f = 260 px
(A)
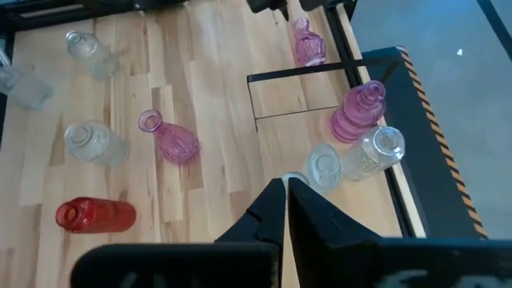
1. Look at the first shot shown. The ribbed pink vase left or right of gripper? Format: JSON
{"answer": "right"}
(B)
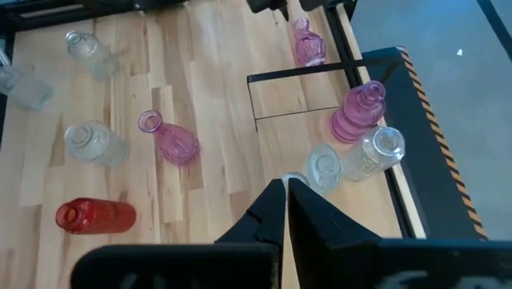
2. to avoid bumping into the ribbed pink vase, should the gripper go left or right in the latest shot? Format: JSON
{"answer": "left"}
